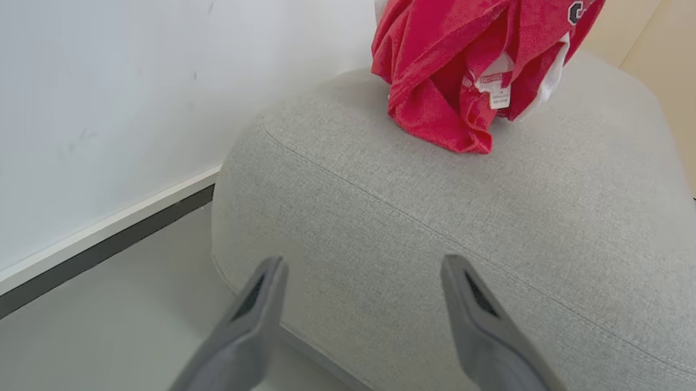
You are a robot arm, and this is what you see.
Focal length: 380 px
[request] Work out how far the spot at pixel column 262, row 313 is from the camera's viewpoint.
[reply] 8.5 cm
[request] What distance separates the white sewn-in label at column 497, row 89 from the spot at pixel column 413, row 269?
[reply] 19.0 cm
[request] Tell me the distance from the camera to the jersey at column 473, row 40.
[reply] 35.4 cm
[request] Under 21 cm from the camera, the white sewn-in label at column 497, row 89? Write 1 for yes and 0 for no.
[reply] 0
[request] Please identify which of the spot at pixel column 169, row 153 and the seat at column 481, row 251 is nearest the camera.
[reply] the seat at column 481, row 251
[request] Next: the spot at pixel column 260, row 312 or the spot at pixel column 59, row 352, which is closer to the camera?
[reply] the spot at pixel column 260, row 312
